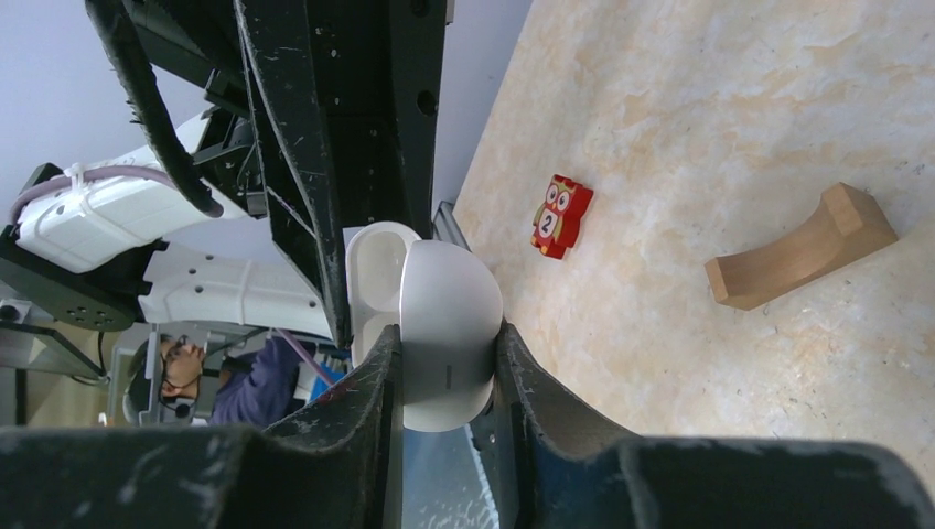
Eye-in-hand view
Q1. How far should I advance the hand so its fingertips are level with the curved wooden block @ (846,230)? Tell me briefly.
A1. About 6.0 cm, forward only.

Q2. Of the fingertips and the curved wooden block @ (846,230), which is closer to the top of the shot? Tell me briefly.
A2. The curved wooden block @ (846,230) is nearer the top of the shot than the fingertips.

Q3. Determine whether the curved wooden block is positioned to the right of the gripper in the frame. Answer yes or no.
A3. Yes.

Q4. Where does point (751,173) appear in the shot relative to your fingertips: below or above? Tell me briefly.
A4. In the shot, point (751,173) is above the fingertips.

